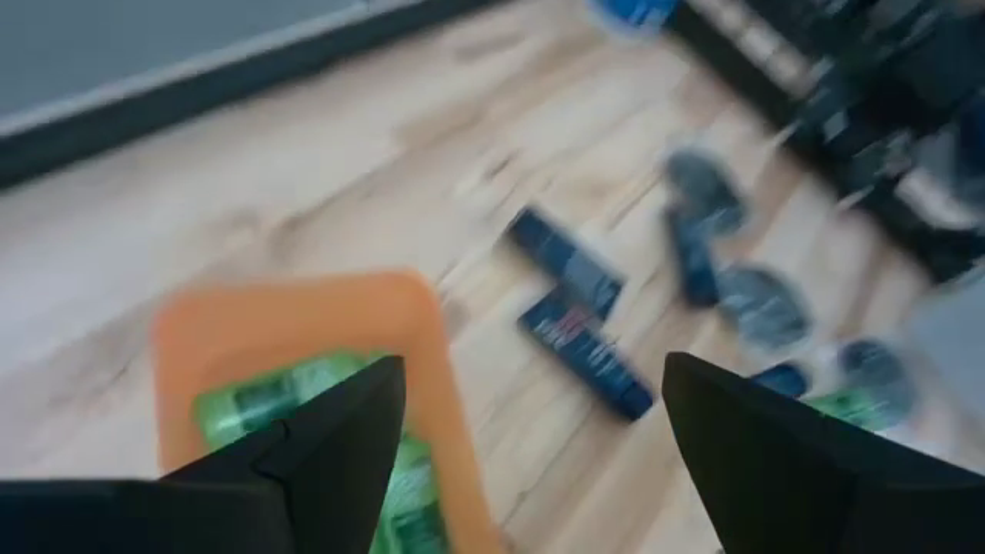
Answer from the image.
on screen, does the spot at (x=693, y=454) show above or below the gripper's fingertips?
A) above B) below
B
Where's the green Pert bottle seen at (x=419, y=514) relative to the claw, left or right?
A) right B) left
B
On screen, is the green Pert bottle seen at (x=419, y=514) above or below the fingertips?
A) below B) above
A
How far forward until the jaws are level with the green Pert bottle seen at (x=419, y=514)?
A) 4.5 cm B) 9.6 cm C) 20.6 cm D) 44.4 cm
B
